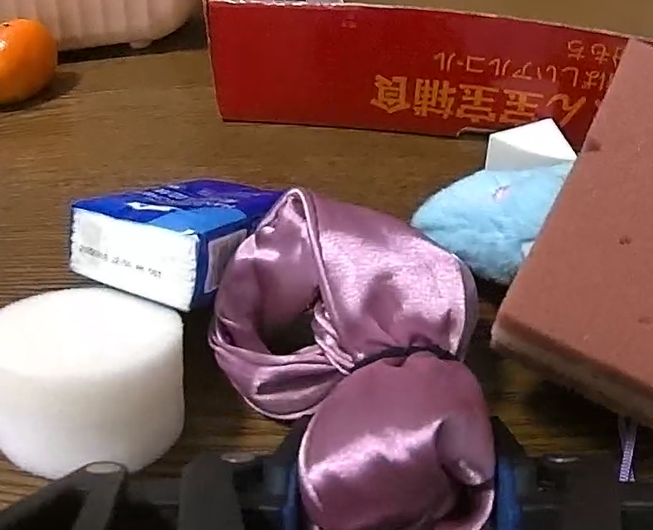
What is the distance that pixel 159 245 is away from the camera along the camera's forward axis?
171 mm

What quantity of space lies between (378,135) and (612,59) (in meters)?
0.124

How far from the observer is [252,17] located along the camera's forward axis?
0.949ft

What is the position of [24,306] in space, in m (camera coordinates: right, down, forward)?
(-0.085, 0.011, 0.160)

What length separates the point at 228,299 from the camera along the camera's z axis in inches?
6.49

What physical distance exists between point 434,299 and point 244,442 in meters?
0.072

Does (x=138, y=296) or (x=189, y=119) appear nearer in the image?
(x=138, y=296)

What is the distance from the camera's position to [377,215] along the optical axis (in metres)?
0.161

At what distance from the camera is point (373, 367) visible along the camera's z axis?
12.7 centimetres

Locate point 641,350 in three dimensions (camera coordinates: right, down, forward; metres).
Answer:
(0.069, 0.019, 0.124)

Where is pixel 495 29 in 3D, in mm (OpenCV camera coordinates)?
(76, -111, 267)

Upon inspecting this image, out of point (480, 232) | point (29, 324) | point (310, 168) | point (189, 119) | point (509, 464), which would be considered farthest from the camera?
point (189, 119)

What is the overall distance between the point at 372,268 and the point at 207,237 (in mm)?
49

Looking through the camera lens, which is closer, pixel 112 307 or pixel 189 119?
pixel 112 307

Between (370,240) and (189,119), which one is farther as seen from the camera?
(189,119)

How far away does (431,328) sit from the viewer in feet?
0.474

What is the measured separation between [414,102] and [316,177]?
0.065 m

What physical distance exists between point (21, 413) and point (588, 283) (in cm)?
13.9

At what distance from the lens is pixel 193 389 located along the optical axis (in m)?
0.190

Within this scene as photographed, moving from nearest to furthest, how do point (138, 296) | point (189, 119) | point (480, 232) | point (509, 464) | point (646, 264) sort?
point (509, 464) → point (646, 264) → point (138, 296) → point (480, 232) → point (189, 119)

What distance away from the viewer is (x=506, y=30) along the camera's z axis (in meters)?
0.266

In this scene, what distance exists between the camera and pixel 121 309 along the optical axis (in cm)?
16.7

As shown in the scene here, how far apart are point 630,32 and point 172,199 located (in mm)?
424
